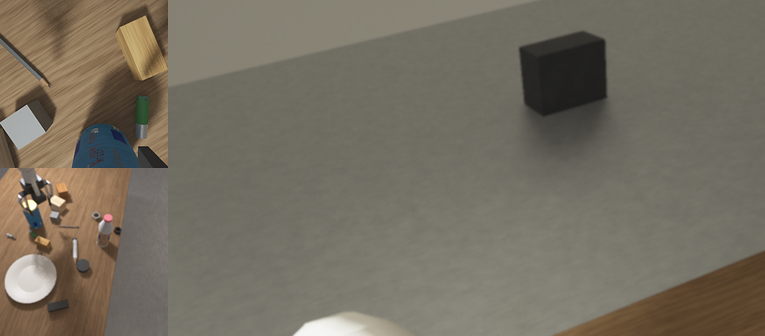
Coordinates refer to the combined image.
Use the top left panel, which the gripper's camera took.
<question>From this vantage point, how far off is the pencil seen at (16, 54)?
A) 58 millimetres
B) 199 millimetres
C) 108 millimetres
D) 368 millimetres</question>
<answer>B)</answer>
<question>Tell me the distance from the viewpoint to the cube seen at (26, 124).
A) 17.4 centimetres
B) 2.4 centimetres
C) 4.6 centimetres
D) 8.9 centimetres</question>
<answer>A)</answer>
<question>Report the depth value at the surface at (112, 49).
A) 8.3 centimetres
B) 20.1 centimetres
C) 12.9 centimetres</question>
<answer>B)</answer>
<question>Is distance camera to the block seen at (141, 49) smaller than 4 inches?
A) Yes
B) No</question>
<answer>B)</answer>
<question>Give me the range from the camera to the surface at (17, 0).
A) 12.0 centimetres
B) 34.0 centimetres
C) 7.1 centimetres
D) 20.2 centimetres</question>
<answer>D)</answer>
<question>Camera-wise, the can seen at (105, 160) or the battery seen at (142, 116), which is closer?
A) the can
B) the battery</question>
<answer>A)</answer>
